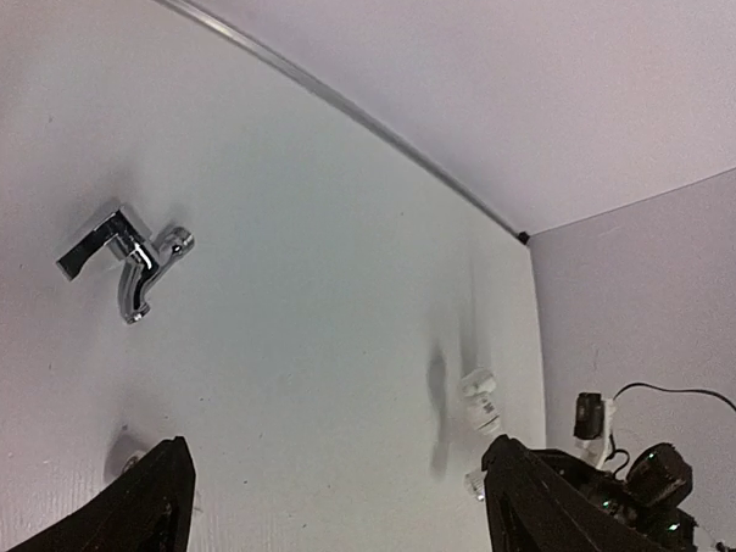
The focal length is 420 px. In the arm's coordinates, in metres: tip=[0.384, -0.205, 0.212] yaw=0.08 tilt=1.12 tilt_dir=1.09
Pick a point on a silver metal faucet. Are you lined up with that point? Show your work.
Silver metal faucet: at (123, 232)
Spot straight below the gripper: (109, 422)
Offset right in the picture ≈ -0.017 m (as if seen from straight overhead; perspective puts the point's pixel right of the landing spot)
Offset up in the picture ≈ 0.120 m
Picture right, in the arm's axes = (cos(yaw), sin(yaw)) = (cos(0.08), sin(0.08)) = (0.997, 0.080)
Picture up, in the arm's axes = (-sin(yaw), cos(yaw)) = (-0.080, 0.997)
Move = offset right · picture right + offset up · picture up = -0.017 · (0.997, 0.080) + 0.120 · (-0.080, 0.997) = (-0.027, 0.118) m
Goal = tip + move = (0.384, -0.205) + (-0.027, 0.118) = (0.357, -0.087) m
Length of the move = √((-0.027)² + 0.118²) = 0.121 m
Lined up (within 0.02 m)? 0.121 ≥ 0.02, so no
